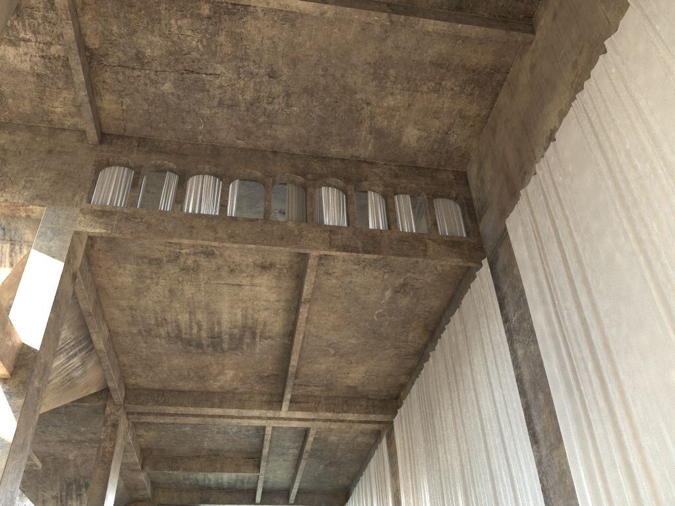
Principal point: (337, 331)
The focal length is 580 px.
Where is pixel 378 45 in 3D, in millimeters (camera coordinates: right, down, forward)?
(764, -5310, 10743)

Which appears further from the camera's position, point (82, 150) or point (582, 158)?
point (82, 150)

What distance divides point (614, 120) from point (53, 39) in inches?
376

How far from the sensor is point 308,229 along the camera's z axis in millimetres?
11543

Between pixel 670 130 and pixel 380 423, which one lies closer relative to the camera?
pixel 670 130

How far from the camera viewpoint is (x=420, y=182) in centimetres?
1287

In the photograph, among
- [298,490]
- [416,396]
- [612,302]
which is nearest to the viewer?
[612,302]

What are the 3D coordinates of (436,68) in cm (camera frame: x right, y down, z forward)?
(190, -508, 1117)

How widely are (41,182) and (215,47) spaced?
4190mm

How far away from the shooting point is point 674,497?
6159 mm

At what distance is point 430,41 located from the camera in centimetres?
1072

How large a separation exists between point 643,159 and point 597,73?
1868 millimetres

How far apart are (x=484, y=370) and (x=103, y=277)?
8.30 metres

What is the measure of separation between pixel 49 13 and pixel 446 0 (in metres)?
6.90

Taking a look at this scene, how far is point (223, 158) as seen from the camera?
12.3m

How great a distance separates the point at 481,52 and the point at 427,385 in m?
7.61

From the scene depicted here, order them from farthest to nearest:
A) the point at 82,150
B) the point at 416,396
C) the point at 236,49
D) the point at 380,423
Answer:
the point at 380,423 > the point at 416,396 > the point at 82,150 > the point at 236,49

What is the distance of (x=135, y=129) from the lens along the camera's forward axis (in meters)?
12.1

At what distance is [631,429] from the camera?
6821mm

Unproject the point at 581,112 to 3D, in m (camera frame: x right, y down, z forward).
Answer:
(3.51, -3.14, 8.34)

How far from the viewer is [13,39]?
10425 millimetres

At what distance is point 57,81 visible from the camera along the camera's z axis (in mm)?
11130

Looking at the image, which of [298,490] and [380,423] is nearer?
[380,423]
